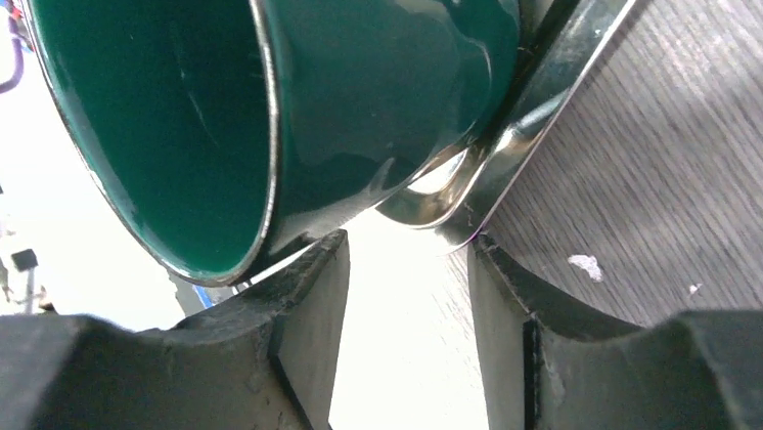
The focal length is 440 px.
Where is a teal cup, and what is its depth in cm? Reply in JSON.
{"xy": [272, 69], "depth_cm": 5.3}
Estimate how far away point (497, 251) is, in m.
0.125
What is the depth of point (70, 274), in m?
0.502
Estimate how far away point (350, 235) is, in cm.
19.1
